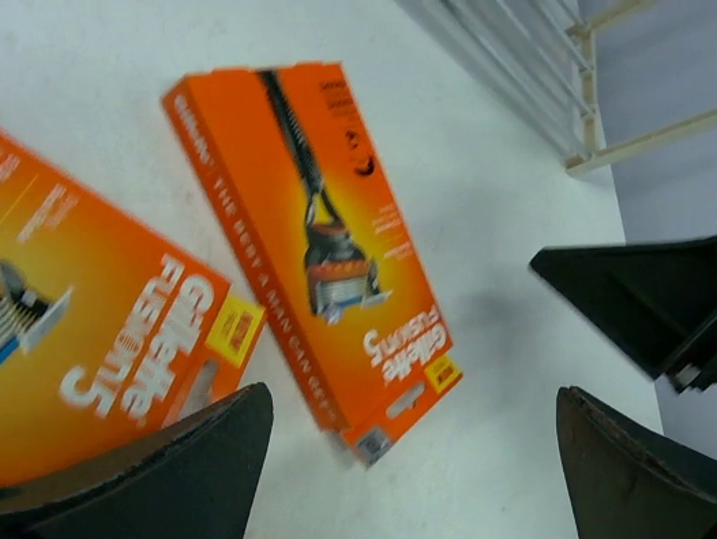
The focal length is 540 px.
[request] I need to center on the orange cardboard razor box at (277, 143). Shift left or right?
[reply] left
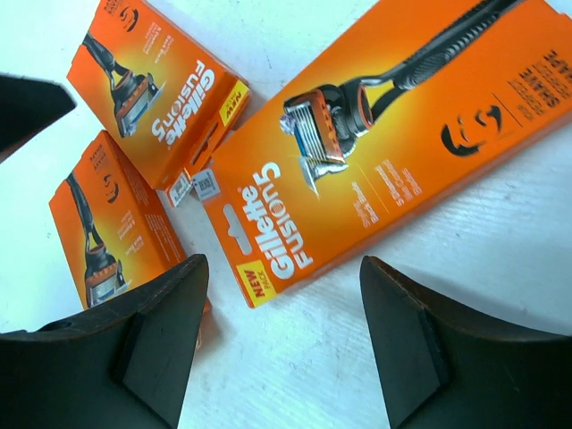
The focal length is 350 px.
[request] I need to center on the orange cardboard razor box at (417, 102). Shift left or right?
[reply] right
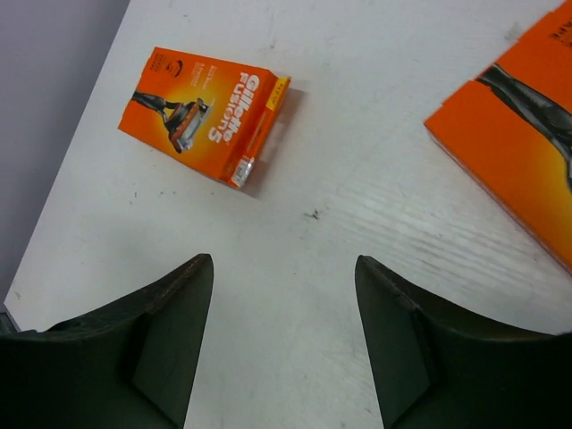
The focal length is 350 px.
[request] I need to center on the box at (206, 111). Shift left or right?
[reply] left
